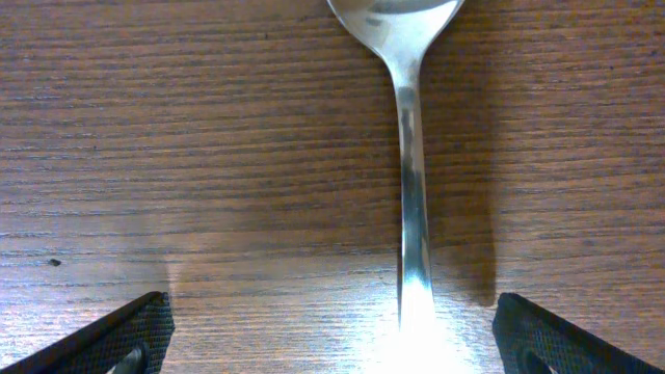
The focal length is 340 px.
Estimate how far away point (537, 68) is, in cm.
8.9
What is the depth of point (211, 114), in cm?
9.0
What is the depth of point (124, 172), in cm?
9.3
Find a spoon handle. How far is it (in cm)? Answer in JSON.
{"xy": [417, 301], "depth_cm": 10.1}
